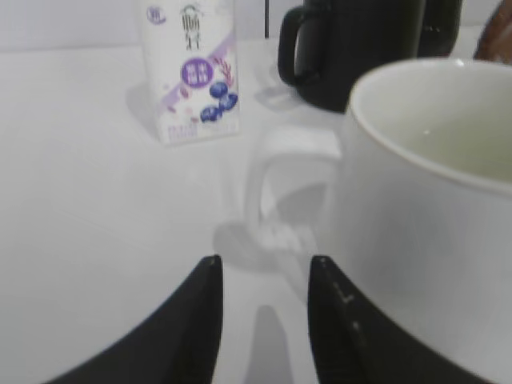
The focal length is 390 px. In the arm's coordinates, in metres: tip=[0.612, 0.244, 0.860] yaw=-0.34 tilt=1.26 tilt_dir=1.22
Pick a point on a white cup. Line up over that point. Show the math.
White cup: at (432, 200)
Where the gripper would land: (261, 356)
Offset right in the image: about 0.039 m
Offset up in the image: about 0.001 m
Image right, in the arm's axes = (cos(yaw), sin(yaw)) = (cos(-0.34), sin(-0.34)) = (0.943, -0.333)
Image up, in the arm's axes = (-sin(yaw), cos(yaw)) = (0.333, 0.943)
Move = offset right * image right + offset up * image up = 0.039 * (0.943, -0.333) + 0.001 * (0.333, 0.943) = (0.037, -0.012) m
Target = tip + move = (0.612, 0.244) + (0.037, -0.012) = (0.649, 0.232) m
Distance to move = sqrt(0.037^2 + (-0.012)^2) = 0.039 m
Lined up before moving (within 0.02 m)? 0.039 >= 0.02, so no
